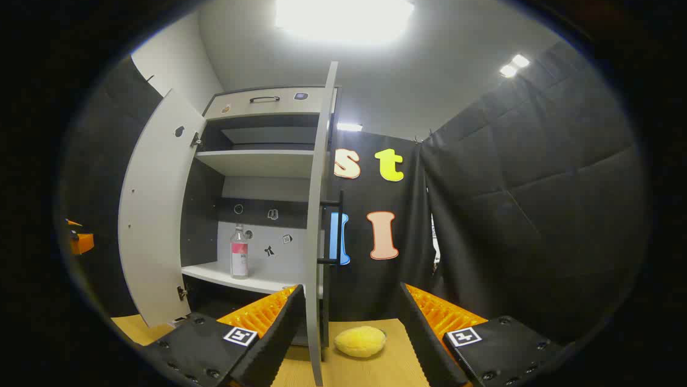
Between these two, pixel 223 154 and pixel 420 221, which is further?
pixel 420 221

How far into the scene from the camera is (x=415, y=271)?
3.199 feet

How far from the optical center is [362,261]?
95.4 cm

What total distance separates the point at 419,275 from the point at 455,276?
0.260 m

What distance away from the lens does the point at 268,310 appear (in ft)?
0.324

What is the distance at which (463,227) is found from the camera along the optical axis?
0.796 metres

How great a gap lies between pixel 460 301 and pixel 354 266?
1.936 ft

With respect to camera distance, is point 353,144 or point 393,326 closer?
point 393,326

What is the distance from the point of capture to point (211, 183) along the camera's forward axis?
70.5 centimetres

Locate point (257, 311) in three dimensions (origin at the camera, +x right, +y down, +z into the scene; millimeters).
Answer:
(-57, 84, 93)

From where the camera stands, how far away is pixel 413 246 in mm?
1022

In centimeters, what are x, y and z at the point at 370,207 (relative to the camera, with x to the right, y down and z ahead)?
(15.1, 8.5, 105.6)

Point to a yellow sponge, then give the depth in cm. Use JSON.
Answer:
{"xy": [360, 342], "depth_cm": 46.9}

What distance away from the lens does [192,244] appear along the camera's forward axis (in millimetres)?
533

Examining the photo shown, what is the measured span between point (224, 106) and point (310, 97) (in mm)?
357

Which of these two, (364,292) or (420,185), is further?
(420,185)

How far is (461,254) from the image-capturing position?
76.1 centimetres

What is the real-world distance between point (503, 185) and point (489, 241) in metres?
0.272
